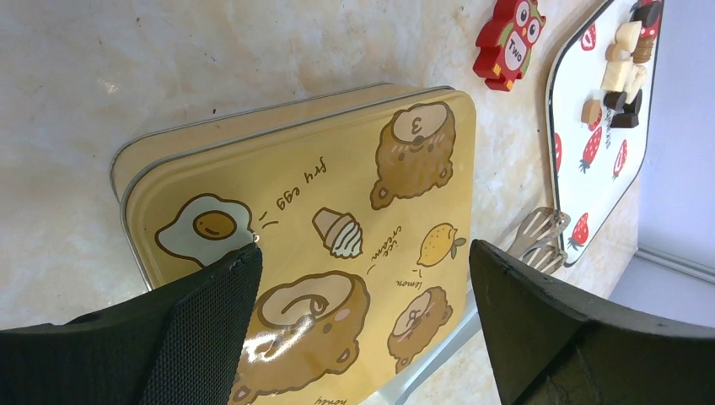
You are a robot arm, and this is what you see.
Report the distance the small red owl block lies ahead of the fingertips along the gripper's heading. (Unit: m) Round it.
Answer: Approximately 0.20 metres.
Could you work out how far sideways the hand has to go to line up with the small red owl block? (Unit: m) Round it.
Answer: Right 0.11 metres.
